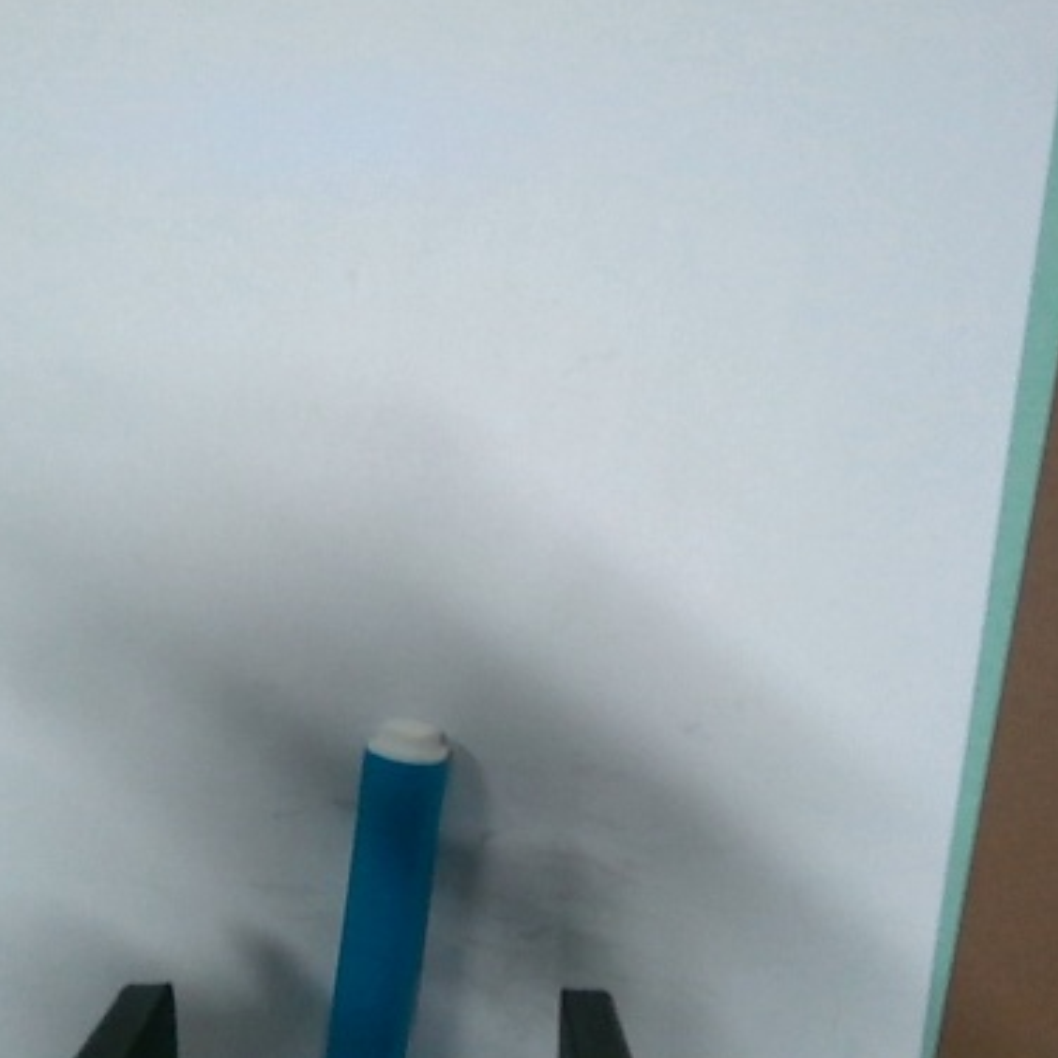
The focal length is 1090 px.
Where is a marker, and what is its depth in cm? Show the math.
Pixel: (386, 929)
Edges: (329, 1017), (410, 1028)
Apparent size = √((410 - 329)² + (1028 - 1017)²) = 82 px
Physical size ≈ 1.5 cm
Distance = focal length × physical size / apparent size = 1090 × 1.5 / 82 = 19.9 cm
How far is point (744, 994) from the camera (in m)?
0.21
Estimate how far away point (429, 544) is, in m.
0.21
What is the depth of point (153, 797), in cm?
21.4
